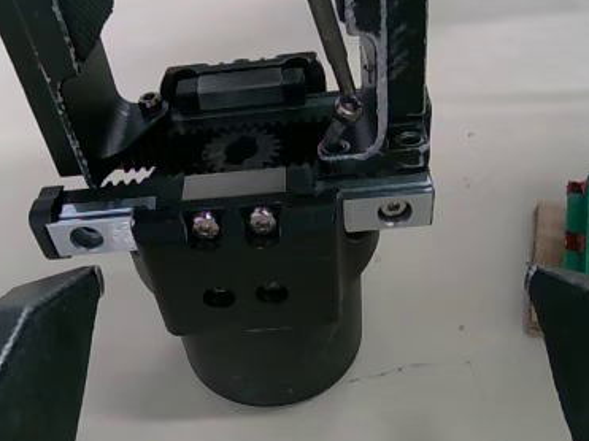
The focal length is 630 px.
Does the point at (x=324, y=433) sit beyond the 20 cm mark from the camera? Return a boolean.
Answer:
False
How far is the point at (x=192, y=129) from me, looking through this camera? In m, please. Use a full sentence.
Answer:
Measured from the camera, the point at (x=192, y=129) is 0.127 m away.
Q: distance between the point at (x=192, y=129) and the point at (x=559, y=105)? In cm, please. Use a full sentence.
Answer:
distance from the point at (x=192, y=129) to the point at (x=559, y=105) is roughly 15.9 cm
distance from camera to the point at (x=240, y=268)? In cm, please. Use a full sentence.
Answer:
Relative to the camera, the point at (x=240, y=268) sits at a depth of 11.2 cm.
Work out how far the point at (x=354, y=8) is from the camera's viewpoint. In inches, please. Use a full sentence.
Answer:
Measured from the camera, the point at (x=354, y=8) is 3.7 in away.
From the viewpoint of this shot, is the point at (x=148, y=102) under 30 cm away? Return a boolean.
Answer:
True
